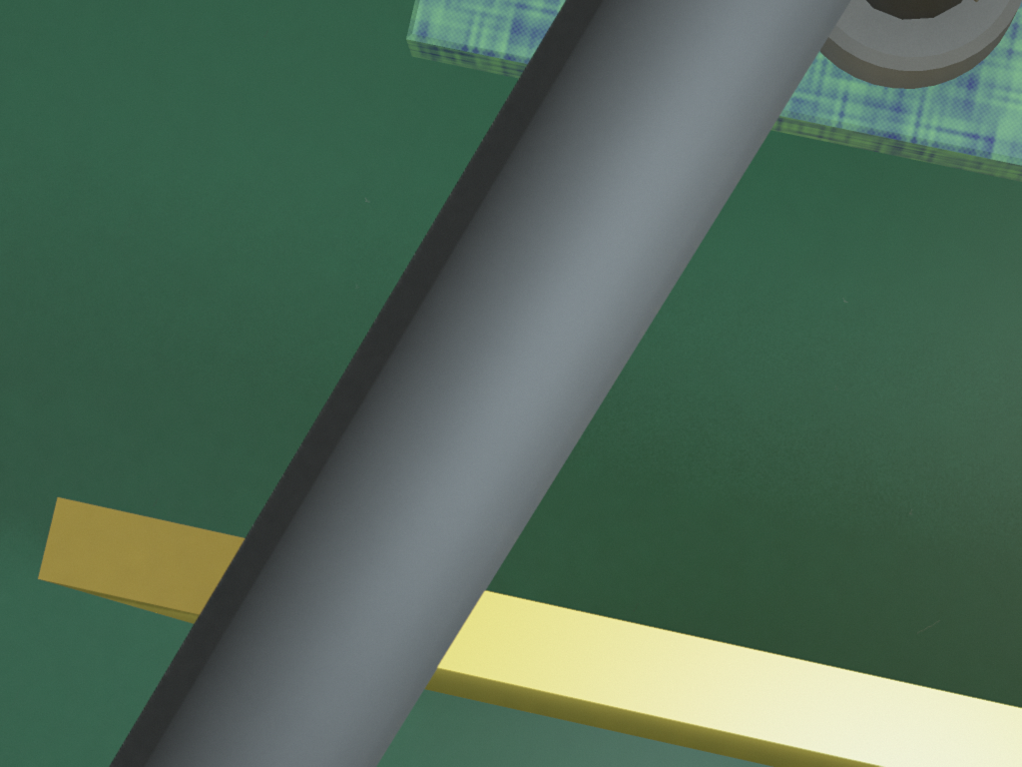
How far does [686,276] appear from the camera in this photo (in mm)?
1731

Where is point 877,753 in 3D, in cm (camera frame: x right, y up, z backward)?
(8.6, -8.6, -66.3)

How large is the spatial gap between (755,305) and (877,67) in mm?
730

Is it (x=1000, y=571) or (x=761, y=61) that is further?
(x=1000, y=571)

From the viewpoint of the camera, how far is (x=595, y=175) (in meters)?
0.552

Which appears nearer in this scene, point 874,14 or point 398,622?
point 398,622

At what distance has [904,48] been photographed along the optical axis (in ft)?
3.262

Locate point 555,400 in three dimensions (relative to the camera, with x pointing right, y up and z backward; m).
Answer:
(0.009, -0.003, -0.566)

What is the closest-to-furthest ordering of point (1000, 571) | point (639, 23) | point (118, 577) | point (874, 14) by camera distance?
1. point (639, 23)
2. point (118, 577)
3. point (874, 14)
4. point (1000, 571)

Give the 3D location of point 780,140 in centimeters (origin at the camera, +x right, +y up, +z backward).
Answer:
(16.6, 14.9, -173.9)

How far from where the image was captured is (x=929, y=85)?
1.022 meters

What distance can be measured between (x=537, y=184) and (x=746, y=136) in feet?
0.139

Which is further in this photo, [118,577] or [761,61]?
[118,577]

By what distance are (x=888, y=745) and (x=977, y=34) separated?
39.7cm

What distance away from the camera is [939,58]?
0.995m

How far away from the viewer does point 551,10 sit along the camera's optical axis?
3.405 ft

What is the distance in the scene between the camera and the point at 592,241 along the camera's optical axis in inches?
21.83

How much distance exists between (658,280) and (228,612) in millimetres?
112

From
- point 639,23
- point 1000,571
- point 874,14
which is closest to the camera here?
point 639,23

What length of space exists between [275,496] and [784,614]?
1142 mm

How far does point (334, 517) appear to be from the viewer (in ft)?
1.874

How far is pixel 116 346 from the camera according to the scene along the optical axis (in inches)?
68.58

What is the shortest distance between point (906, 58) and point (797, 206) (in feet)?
2.428
